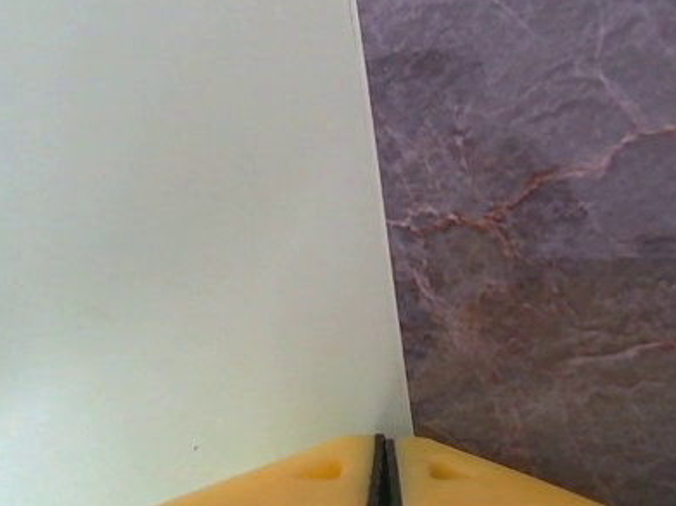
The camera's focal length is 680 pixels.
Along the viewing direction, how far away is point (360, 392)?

3.8 in.

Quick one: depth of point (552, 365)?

3.0 in.

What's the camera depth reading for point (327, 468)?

3.2 in.

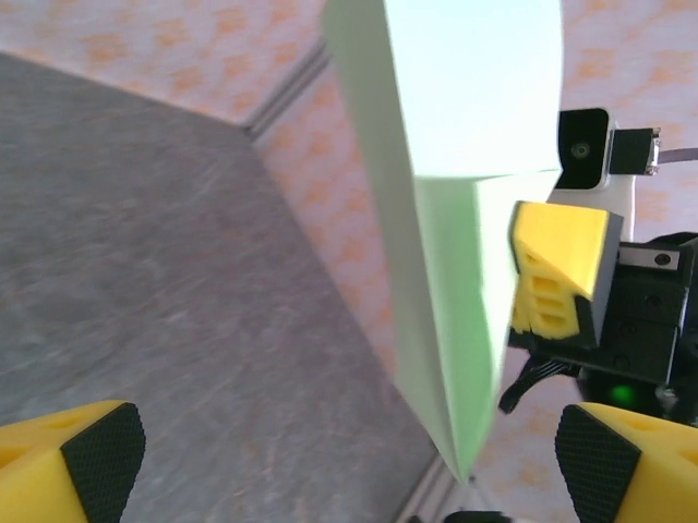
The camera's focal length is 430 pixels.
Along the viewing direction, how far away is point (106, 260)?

17.4 in.

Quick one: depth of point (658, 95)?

23.5 in.

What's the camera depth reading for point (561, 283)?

6.1 in.

